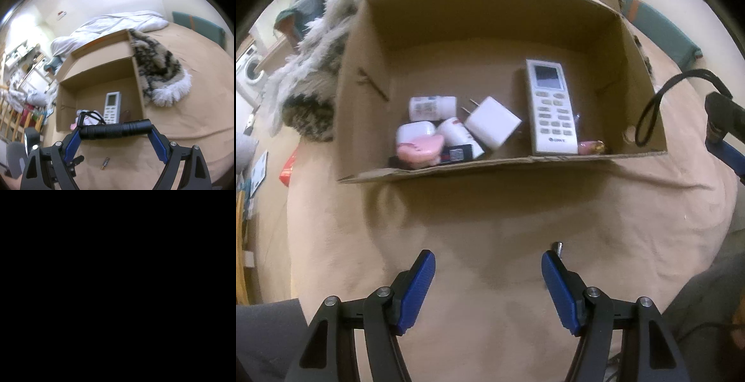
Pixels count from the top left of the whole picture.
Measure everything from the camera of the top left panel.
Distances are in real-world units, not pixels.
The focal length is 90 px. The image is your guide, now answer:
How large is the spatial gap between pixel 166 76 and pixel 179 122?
152 mm

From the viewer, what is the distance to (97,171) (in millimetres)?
207

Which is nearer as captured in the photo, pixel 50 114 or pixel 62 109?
pixel 62 109

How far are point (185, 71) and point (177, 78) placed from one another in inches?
1.86

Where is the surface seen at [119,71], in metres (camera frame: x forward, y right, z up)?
(0.263, 0.010, 0.090)

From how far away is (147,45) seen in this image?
24.4 centimetres

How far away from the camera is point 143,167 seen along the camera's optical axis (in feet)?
0.59

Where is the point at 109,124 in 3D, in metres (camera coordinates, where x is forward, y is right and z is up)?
(0.106, -0.008, -0.028)

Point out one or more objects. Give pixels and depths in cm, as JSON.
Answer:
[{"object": "black ribbed metal flashlight", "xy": [115, 129], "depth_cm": 10.0}, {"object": "open brown cardboard box", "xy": [125, 89], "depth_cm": 29.6}]

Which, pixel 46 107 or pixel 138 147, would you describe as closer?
pixel 138 147

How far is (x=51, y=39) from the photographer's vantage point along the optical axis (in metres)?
2.07

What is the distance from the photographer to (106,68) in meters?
0.24

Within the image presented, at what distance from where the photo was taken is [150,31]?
0.69 m

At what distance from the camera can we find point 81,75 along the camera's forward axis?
0.26 meters

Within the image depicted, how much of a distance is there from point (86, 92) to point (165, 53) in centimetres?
32.6

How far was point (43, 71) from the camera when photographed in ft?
6.46

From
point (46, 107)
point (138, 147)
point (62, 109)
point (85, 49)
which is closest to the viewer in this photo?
point (138, 147)

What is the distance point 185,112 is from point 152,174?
0.20 m
